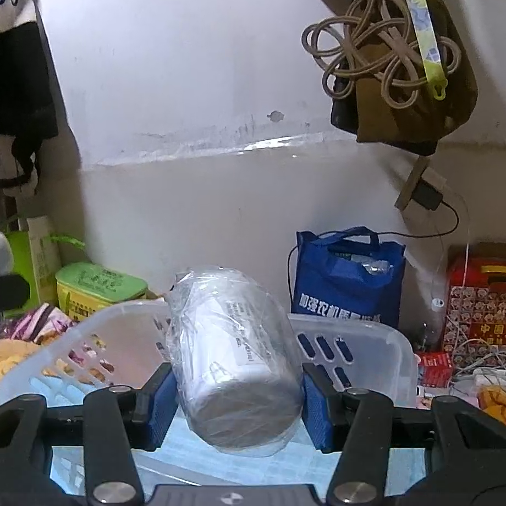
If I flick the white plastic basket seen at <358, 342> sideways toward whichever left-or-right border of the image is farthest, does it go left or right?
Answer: Left
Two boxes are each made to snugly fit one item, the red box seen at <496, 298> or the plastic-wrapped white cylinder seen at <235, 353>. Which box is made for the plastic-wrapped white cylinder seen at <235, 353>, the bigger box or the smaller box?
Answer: The smaller box
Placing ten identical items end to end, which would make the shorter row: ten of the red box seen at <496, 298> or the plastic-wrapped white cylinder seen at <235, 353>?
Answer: The plastic-wrapped white cylinder
